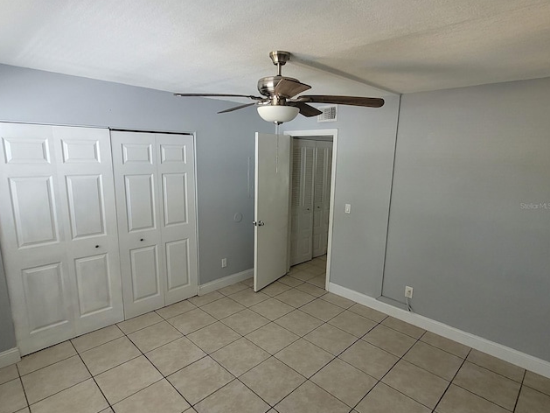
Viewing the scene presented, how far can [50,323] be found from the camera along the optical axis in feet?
8.45

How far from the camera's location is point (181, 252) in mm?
3417

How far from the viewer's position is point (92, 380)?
7.34 feet

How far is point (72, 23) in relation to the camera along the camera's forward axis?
57.2 inches

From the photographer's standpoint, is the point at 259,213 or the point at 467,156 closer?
the point at 467,156

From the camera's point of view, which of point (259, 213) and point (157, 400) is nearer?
point (157, 400)

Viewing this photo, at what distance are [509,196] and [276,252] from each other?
2.58m

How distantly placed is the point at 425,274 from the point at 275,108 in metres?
2.35

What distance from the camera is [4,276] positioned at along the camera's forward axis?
231 centimetres

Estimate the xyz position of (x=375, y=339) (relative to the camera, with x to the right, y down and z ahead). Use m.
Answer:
(0.97, 1.29, 2.83)

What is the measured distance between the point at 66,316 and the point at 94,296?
26 cm

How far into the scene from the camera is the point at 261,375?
2.32 m

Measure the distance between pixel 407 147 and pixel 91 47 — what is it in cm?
278

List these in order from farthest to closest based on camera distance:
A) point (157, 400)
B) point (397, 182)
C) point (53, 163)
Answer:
1. point (397, 182)
2. point (53, 163)
3. point (157, 400)

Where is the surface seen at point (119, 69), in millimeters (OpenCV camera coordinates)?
(-1208, -1062, 2253)

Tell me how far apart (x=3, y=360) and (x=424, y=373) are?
11.2 feet

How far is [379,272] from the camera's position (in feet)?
11.0

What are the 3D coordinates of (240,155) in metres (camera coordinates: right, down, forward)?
(-0.44, -0.66, 3.76)

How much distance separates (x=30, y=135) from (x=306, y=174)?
3.34 m

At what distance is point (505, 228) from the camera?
247cm

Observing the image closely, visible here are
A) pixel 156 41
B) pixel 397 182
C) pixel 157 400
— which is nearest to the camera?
pixel 156 41

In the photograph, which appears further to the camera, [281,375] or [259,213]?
[259,213]

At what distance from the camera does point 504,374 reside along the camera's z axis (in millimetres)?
2409
